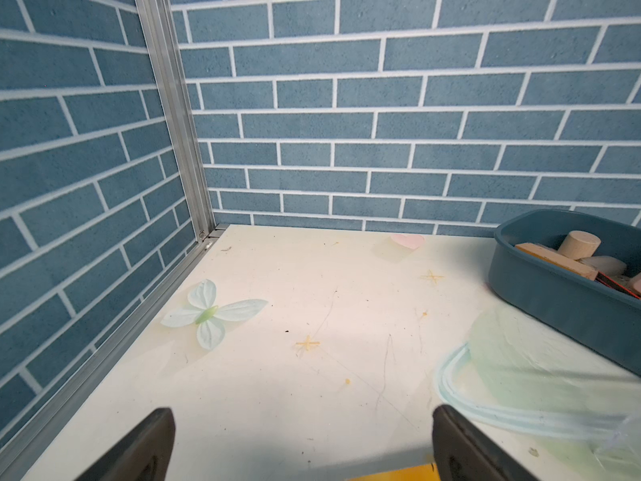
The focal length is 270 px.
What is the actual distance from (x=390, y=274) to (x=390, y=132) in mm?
197

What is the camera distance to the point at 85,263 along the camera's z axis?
31.2 centimetres

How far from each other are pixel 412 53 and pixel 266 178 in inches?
10.17

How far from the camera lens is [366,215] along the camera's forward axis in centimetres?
47.5

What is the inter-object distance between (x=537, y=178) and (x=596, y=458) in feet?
1.159

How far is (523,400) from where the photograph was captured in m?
0.228

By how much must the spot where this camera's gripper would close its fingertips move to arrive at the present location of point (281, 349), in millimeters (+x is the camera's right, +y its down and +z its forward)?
(-33, 46, 169)

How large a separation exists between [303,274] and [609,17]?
45.4 cm

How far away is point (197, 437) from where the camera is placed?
0.627 feet

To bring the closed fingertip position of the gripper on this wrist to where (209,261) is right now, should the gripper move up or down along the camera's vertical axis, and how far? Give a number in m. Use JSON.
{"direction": "up", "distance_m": 0.025}

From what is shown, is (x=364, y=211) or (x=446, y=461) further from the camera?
(x=364, y=211)

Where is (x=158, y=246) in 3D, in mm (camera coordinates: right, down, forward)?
(-269, 10, 428)

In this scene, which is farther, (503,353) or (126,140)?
(126,140)

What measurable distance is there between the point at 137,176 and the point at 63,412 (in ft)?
0.955

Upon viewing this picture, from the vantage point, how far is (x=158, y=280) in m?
0.416

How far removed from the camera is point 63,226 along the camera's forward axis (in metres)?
0.285

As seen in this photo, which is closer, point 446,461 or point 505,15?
point 446,461

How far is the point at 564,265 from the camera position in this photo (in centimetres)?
31.8

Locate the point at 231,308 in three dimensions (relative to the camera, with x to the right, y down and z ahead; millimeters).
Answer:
(-106, 76, 306)

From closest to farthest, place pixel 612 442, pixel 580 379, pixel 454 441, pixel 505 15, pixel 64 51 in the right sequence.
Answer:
1. pixel 454 441
2. pixel 612 442
3. pixel 580 379
4. pixel 64 51
5. pixel 505 15

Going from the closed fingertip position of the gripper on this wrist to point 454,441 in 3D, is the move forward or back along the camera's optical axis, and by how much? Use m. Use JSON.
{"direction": "back", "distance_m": 0.019}

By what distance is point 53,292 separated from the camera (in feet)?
0.905

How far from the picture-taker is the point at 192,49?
38.0 centimetres

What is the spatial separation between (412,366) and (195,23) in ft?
1.554

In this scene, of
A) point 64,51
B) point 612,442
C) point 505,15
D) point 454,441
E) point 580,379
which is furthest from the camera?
point 505,15

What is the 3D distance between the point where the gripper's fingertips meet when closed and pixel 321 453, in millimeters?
129

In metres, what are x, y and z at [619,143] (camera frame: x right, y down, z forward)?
(0.405, -0.122, 0.407)
